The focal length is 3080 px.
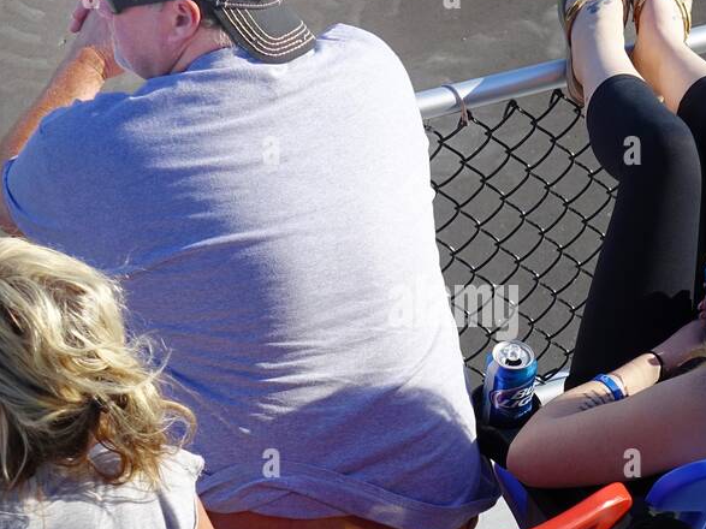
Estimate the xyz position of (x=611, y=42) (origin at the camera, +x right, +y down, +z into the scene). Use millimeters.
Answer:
(567, -487, 6758)

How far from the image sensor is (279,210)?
16.8 feet

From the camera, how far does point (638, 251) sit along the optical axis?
239 inches

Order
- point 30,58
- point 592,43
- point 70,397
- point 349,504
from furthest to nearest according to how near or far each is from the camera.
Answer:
point 30,58, point 592,43, point 349,504, point 70,397

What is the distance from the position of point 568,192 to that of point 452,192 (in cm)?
46

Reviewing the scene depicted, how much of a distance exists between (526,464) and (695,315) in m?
0.90

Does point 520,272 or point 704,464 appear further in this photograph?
point 520,272

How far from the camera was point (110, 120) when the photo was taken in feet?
16.9

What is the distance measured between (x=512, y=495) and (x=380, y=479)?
0.47 m

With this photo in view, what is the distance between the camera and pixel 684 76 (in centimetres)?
659

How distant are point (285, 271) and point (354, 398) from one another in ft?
0.94

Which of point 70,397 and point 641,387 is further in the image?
point 641,387

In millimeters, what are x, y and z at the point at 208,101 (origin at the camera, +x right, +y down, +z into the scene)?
(-242, -274, 5194)

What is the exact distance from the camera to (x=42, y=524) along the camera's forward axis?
4.22 metres

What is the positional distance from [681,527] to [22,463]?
1124 millimetres

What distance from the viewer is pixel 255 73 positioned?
5307 millimetres

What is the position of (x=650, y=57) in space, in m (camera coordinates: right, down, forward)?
(0.66, -0.46, 6.86)

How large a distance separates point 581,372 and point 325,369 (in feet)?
3.99

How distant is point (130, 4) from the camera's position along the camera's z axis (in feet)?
18.5

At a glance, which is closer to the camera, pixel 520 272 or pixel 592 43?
pixel 592 43

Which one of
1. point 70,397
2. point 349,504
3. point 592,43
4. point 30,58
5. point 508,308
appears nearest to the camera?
point 70,397

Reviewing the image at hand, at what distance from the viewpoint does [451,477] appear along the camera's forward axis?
5.43 m

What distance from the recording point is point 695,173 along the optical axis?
19.9ft
